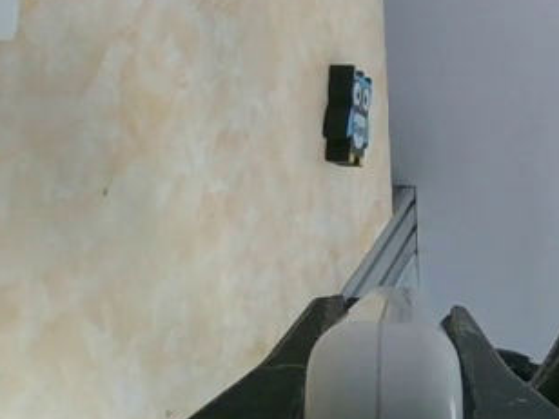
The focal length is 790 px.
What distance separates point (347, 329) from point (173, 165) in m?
0.30

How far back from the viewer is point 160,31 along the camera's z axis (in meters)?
0.36

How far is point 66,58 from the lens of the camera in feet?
1.00

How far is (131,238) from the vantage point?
13.84 inches

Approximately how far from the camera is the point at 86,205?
322 millimetres

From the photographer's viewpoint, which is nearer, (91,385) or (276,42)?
(91,385)

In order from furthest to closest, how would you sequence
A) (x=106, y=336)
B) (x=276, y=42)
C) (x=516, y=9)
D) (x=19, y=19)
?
(x=516, y=9) > (x=276, y=42) > (x=106, y=336) > (x=19, y=19)

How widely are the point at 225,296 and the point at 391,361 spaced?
364mm

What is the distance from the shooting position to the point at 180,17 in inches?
14.81

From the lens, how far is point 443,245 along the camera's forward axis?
81.4 centimetres

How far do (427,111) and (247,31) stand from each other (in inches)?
14.30

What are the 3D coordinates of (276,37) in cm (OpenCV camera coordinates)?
(0.0, -10.4, 48.1)

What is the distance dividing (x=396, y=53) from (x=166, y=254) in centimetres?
44.7

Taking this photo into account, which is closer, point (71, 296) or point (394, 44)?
point (71, 296)

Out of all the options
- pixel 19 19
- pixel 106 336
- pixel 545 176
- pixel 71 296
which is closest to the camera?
pixel 19 19

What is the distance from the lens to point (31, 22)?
0.29 m

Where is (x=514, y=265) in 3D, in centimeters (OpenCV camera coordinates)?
(24.5, 5.8, 79.1)

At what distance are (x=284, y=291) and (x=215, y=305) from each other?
0.09 metres

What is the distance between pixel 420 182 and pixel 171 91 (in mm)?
468

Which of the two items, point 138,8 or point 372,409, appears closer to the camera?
point 372,409

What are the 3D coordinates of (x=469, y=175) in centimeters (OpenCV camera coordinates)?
(19.2, -3.5, 77.4)

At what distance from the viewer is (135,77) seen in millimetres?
346

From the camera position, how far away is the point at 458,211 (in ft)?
2.60
